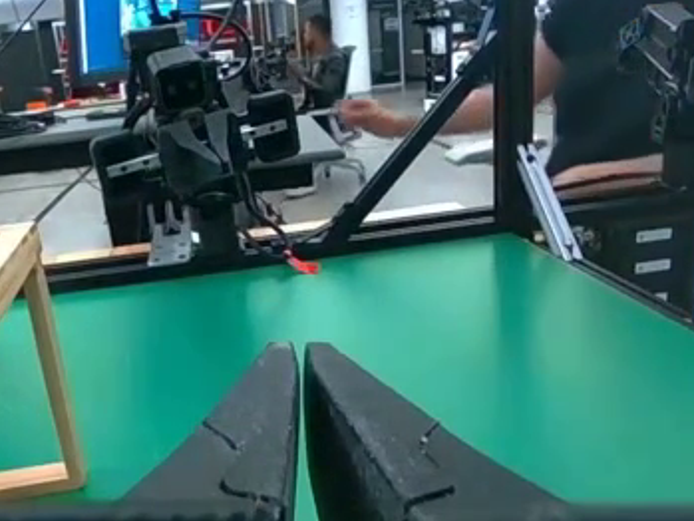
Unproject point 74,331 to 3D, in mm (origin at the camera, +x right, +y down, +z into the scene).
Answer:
(-272, 71, 611)

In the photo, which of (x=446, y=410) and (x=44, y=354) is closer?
(x=44, y=354)

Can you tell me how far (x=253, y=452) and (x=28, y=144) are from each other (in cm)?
116.4

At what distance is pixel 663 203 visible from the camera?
0.864 meters

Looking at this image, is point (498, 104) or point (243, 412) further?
point (498, 104)

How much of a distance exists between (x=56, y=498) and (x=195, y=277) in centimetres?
38.8

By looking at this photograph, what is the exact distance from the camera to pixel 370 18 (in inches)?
165.54

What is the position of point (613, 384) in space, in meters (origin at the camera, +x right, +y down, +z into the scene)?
(0.180, 0.086, 0.480)

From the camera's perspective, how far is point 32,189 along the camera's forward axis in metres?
1.129

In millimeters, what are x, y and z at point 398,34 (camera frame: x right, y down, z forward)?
(316, -1462, 4267)

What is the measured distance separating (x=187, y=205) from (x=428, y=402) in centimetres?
39.2

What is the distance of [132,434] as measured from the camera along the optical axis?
435 mm

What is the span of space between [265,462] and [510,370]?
18.09 inches

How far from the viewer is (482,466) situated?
68 millimetres

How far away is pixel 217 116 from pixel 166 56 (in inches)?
2.85

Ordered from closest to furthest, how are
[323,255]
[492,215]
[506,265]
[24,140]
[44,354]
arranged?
[44,354], [506,265], [323,255], [492,215], [24,140]

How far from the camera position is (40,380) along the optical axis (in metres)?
0.512

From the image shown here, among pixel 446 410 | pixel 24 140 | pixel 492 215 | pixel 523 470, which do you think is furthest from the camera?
pixel 24 140

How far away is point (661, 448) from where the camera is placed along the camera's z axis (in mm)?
409

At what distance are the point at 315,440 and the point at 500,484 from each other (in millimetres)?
33

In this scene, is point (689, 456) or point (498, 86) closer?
point (689, 456)

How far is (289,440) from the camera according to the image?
7.1 centimetres

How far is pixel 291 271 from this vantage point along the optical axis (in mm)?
736
